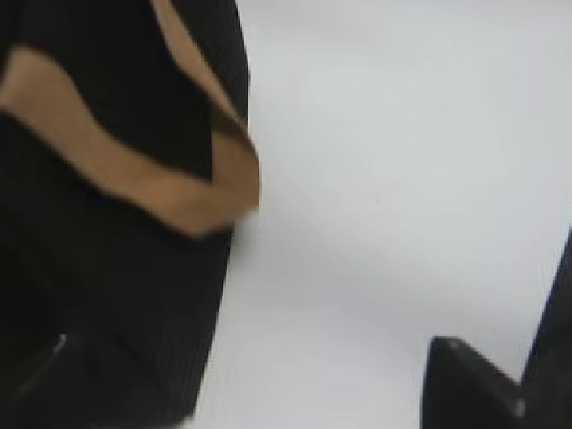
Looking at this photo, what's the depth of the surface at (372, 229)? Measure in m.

Roughly 0.361 m.

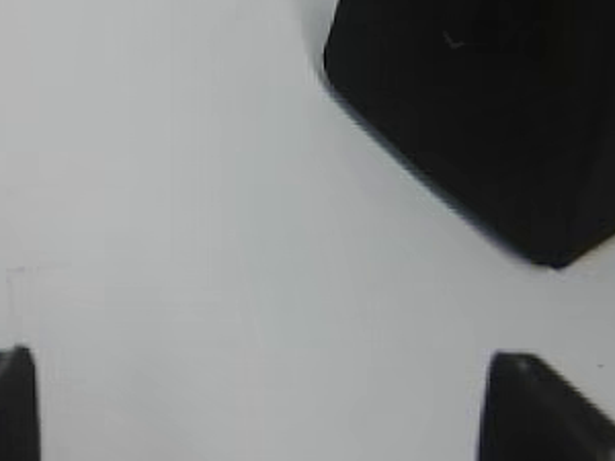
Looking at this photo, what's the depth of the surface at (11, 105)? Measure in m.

Roughly 0.513 m.

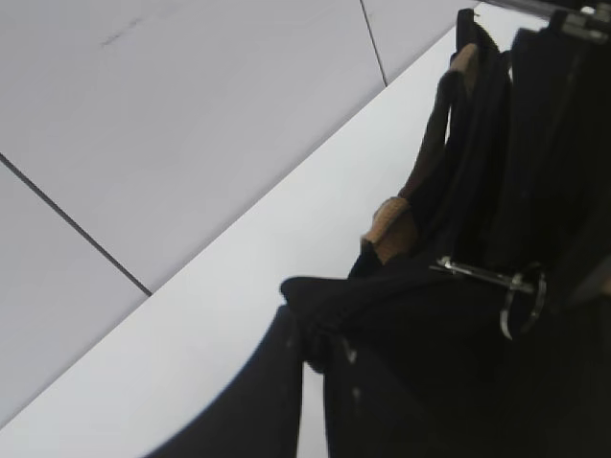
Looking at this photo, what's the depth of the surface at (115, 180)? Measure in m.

Roughly 0.460 m.

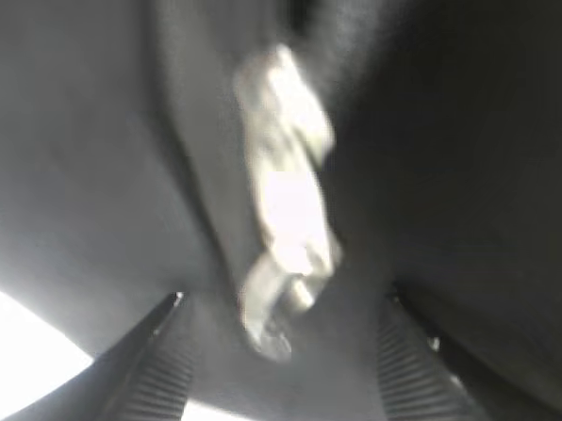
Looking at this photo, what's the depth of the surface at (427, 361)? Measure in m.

Roughly 0.087 m.

